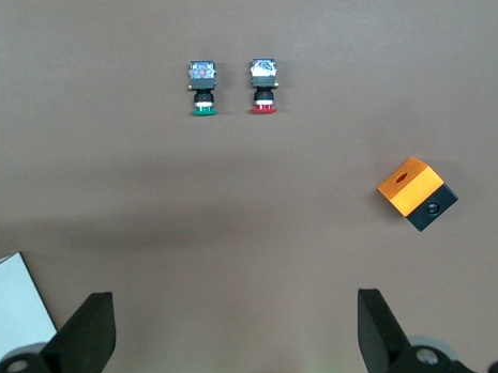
1. Let me know whether the orange block at x=412, y=183 exceeds 5 centimetres in width.
Yes
2. the depth at the orange block at x=412, y=183?
The camera is 56.6 centimetres from the orange block at x=412, y=183.
